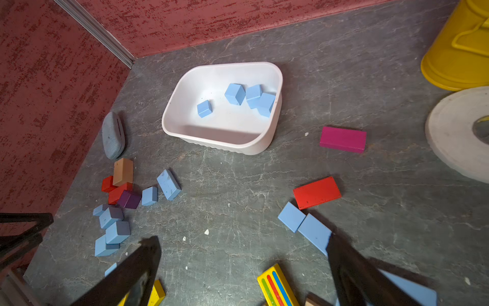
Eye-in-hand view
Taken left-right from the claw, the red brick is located 4.3 inches to the right.
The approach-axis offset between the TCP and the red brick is 5.4 inches.
